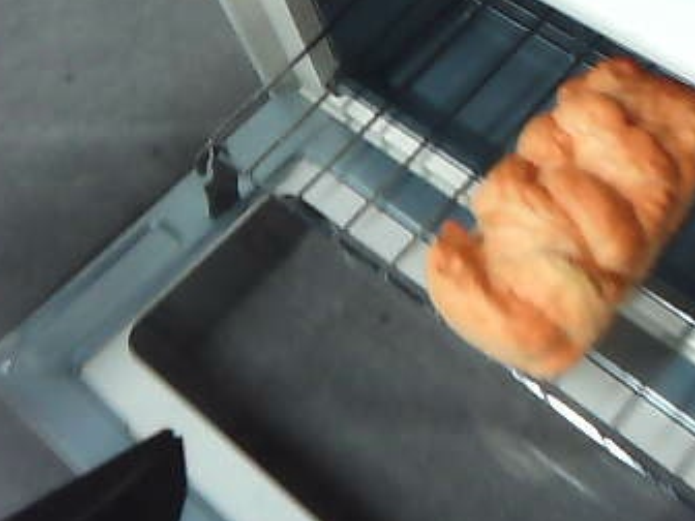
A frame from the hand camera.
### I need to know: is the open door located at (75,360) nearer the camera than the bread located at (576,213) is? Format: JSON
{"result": false}

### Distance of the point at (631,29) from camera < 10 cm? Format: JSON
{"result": false}

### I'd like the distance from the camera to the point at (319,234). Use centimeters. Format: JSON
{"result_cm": 41.8}

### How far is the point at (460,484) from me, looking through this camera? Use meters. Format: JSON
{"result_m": 0.354}

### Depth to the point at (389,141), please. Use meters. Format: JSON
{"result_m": 0.384}

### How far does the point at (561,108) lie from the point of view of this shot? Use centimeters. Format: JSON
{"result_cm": 28.0}

